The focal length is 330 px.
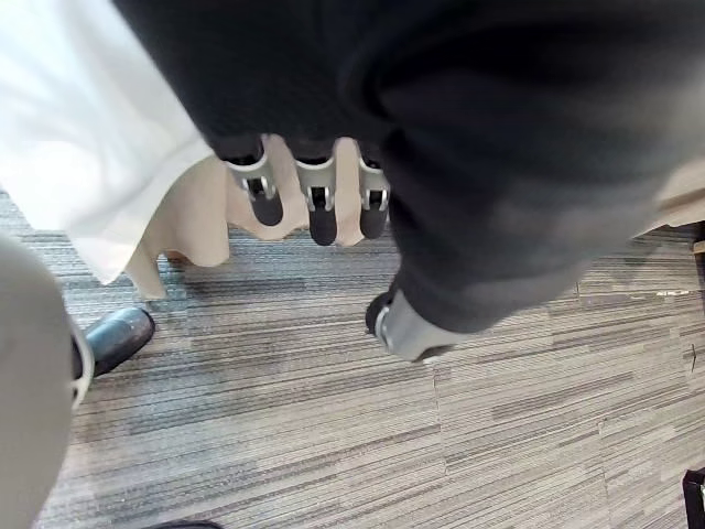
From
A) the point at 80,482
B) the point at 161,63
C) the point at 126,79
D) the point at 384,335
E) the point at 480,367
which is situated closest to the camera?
the point at 161,63

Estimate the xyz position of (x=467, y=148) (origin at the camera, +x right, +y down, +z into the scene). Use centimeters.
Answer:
(1.7, -2.1, 5.5)

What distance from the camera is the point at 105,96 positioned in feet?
0.500

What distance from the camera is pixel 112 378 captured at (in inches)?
18.73

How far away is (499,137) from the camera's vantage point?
0.169 ft

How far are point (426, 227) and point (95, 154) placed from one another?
0.614 feet

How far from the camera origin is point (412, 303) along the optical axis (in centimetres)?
8.4

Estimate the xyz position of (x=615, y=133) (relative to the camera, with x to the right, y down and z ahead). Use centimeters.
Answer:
(3.6, -2.0, 4.7)

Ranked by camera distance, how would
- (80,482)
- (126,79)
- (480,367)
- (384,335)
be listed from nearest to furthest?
(384,335) < (126,79) < (80,482) < (480,367)

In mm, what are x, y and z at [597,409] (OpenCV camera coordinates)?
(619, 353, 877)

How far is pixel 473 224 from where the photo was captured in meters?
0.062

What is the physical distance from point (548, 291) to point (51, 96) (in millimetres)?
214

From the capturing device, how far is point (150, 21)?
53mm

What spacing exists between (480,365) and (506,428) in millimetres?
158

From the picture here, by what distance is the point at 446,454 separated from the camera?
26.70 inches

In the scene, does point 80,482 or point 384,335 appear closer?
point 384,335

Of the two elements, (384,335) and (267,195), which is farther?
(267,195)

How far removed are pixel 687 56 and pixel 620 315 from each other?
1.155 m

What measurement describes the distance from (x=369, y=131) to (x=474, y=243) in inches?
1.19

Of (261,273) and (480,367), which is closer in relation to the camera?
(261,273)

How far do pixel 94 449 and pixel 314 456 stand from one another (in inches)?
12.49

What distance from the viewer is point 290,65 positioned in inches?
2.22

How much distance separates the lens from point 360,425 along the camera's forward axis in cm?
60.5
